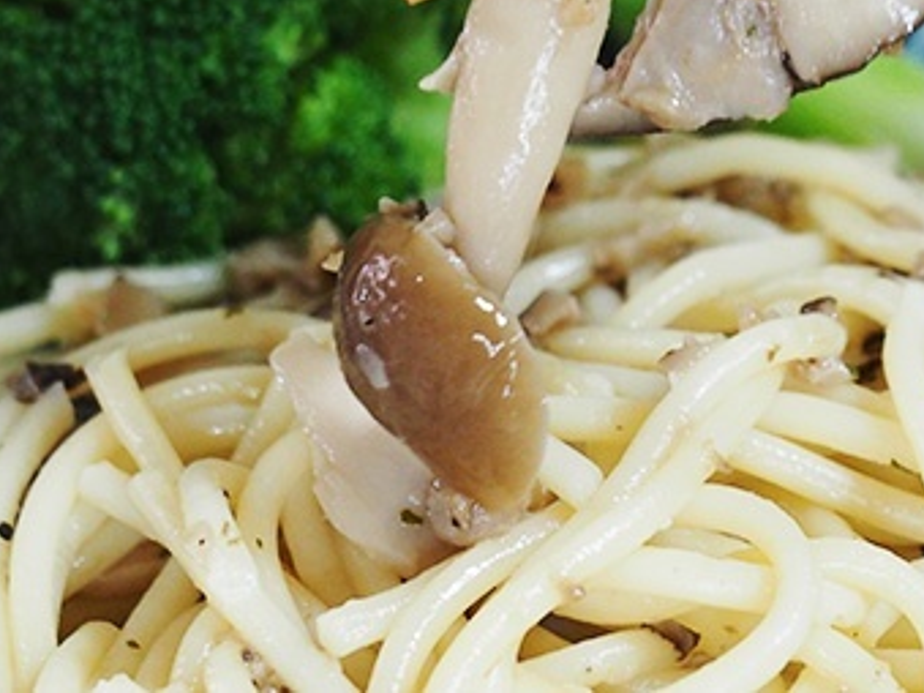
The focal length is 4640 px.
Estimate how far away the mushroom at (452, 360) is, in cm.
40.5
